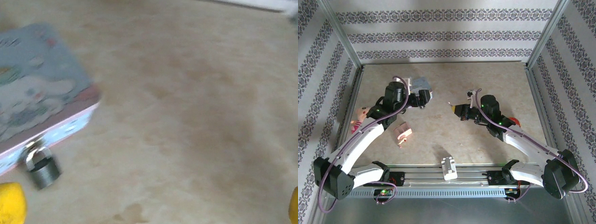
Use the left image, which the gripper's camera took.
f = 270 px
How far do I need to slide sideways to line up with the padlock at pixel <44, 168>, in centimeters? 12.6 centimeters to the left
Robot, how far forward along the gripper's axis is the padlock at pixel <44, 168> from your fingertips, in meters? 0.162 meters
